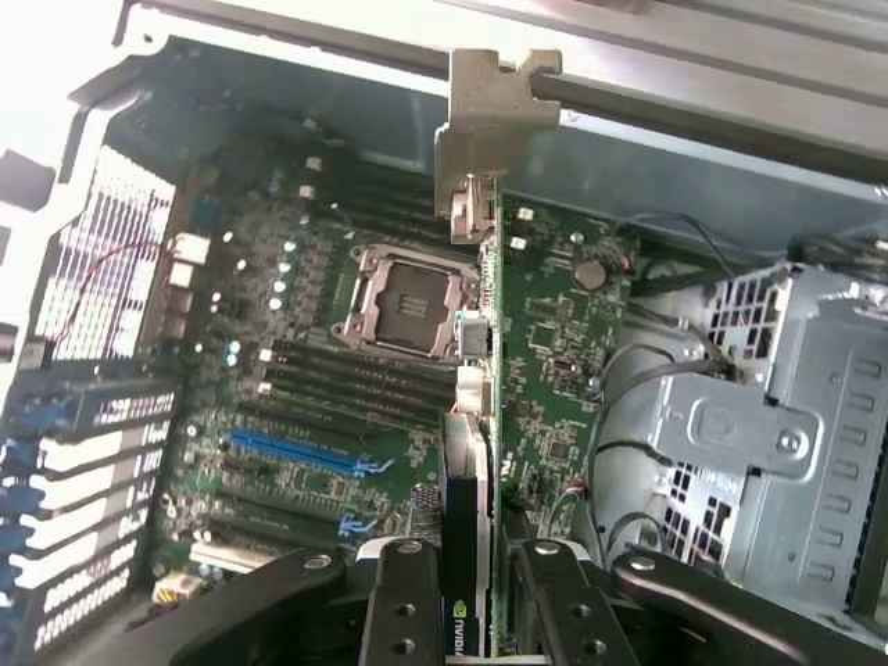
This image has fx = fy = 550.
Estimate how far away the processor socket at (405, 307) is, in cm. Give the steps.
True size ≈ 7.3 cm
Opposite edges: (394, 354), (418, 252)
Size in pixels = √((418 - 394)² + (354 - 252)²) = 105 px
Depth = focal length × true size / size in pixels = 550 × 7.3 / 105 = 38.2 cm
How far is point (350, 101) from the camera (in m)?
0.294
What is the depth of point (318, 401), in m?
0.371
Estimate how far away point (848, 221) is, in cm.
27.6
